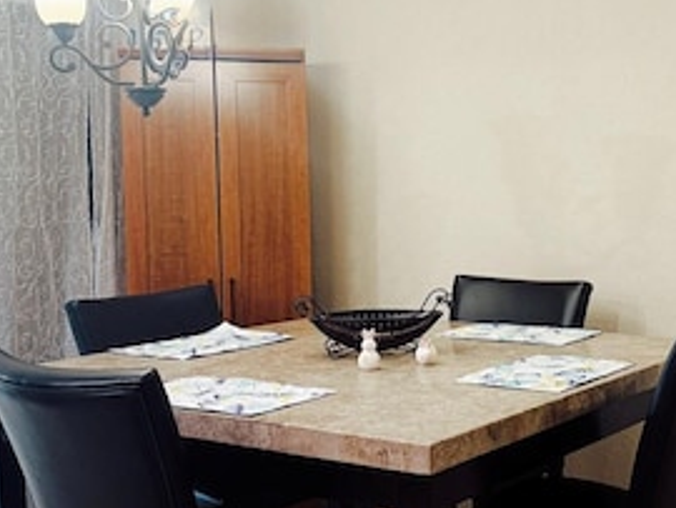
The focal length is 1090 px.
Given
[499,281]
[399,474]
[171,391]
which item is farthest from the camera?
[499,281]

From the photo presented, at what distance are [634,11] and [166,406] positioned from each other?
6.65 ft

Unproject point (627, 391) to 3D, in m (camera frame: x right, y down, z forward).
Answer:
(0.64, 0.31, 2.35)

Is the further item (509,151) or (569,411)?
(509,151)

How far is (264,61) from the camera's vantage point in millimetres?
3816

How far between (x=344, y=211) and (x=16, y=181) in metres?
1.11

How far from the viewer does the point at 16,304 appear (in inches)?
143

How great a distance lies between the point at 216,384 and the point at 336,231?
5.74ft

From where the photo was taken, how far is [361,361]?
2543 mm

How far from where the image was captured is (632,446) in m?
3.38

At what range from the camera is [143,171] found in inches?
145

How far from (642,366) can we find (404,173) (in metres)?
1.60

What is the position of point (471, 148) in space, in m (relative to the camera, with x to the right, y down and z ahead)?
(0.45, -0.36, 3.67)

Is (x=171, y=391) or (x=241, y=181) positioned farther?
(x=241, y=181)

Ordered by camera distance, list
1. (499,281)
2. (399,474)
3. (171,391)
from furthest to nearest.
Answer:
(499,281) > (171,391) > (399,474)

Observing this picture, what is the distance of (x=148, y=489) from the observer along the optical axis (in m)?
1.94

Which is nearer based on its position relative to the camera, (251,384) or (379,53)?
(251,384)

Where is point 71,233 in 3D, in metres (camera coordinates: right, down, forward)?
(-0.86, -0.07, 3.77)

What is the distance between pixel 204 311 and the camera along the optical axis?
329 cm

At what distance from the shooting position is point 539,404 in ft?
6.81

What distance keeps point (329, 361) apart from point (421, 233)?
4.16 ft

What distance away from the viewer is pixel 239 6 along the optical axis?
4.31 meters

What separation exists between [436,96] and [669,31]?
88 cm
